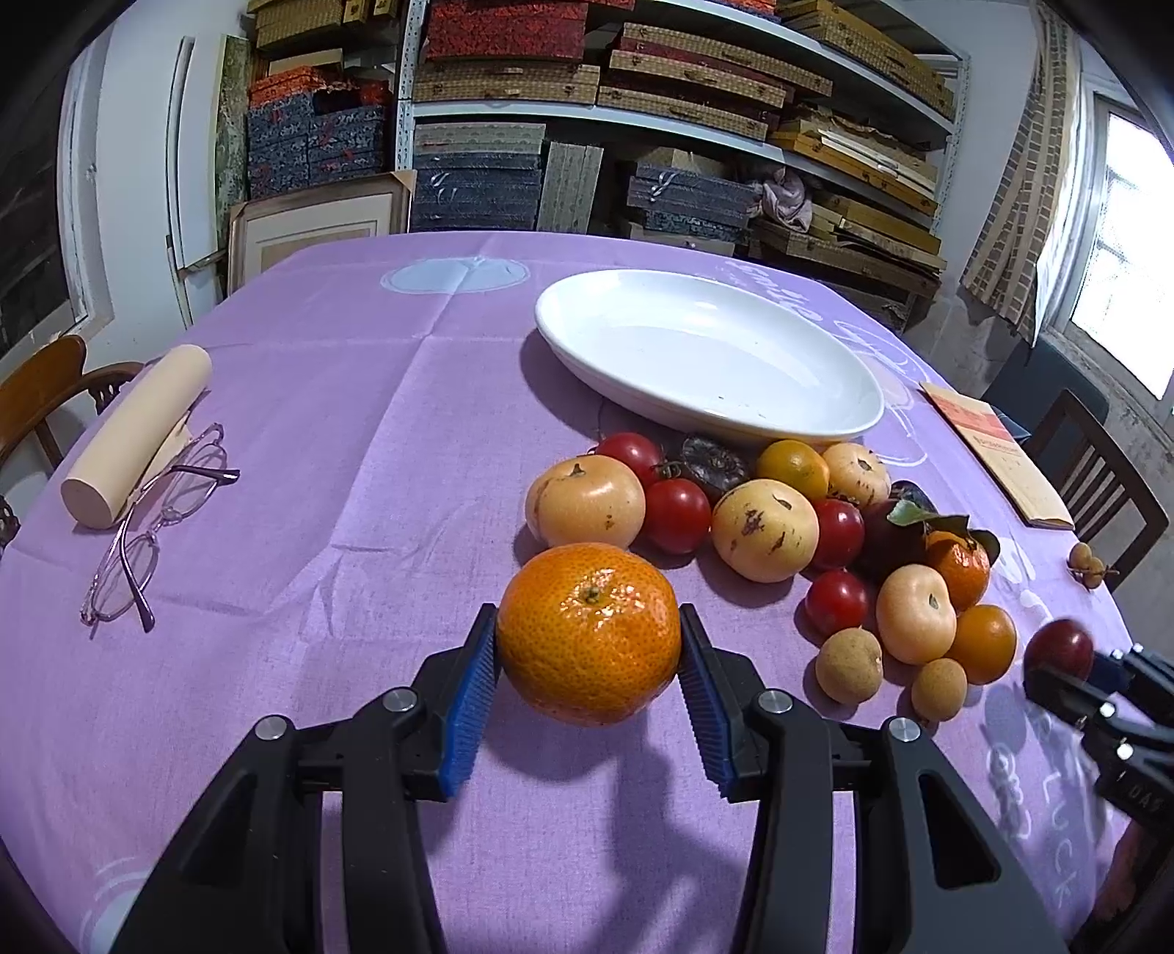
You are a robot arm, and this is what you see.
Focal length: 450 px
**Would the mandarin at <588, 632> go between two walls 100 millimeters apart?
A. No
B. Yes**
B

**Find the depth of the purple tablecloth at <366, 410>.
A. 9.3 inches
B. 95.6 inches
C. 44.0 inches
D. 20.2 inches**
A

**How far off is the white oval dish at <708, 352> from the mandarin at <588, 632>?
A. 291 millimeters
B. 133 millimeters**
A

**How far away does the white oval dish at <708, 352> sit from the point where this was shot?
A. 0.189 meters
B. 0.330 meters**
B

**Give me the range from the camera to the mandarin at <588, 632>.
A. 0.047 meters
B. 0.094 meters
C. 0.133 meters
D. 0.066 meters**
B

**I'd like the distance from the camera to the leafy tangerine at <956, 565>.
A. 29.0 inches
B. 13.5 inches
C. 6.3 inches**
C

